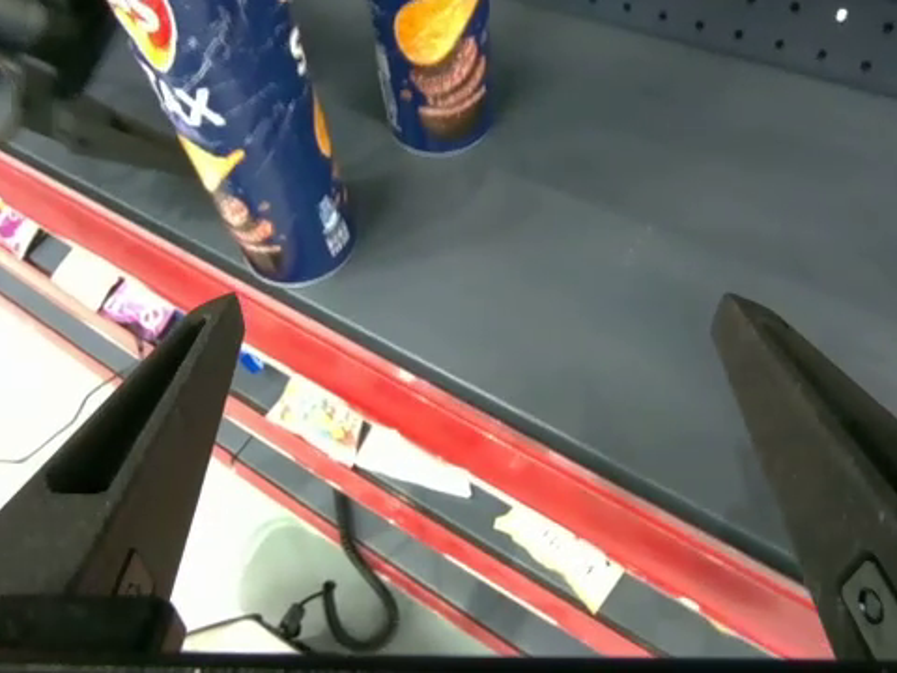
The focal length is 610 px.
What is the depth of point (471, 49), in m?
0.317
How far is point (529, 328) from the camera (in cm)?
30.7
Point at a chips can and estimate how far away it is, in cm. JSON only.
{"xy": [219, 53], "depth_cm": 20.9}
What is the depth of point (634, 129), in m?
0.371
